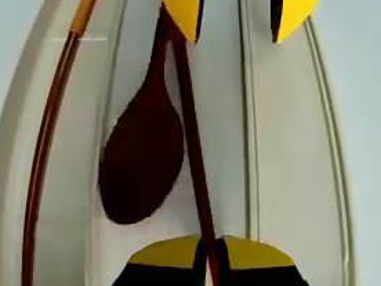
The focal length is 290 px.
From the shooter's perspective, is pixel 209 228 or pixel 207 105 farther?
pixel 207 105

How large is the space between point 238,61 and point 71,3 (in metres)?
0.128

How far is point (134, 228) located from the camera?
0.128m

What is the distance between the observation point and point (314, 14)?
20.3cm

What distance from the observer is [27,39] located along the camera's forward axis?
0.524 ft

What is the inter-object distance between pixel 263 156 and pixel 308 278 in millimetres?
68

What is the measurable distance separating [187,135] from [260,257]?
0.077 m

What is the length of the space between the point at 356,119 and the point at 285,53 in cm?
6.5

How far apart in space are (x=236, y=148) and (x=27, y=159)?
11.0 centimetres

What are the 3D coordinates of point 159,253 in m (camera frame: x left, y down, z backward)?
(0.011, 0.038, -0.095)

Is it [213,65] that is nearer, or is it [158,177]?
[158,177]

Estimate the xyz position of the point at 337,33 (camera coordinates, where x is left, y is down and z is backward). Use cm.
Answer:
(-11.5, -8.4, -19.6)

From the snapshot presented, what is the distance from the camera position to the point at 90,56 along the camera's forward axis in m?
0.164

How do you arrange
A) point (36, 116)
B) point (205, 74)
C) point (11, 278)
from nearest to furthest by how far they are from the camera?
point (11, 278)
point (36, 116)
point (205, 74)

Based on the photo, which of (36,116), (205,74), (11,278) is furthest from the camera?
(205,74)

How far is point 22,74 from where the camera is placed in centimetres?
15.2

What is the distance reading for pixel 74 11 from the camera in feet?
0.586

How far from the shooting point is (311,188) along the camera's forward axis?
14.3 centimetres

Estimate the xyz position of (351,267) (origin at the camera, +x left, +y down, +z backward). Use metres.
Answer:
(-0.081, 0.068, -0.126)

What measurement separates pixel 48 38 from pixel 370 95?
0.733ft

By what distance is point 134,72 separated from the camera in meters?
0.163

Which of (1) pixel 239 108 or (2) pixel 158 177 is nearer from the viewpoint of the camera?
(2) pixel 158 177

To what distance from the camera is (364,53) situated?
19.1 cm
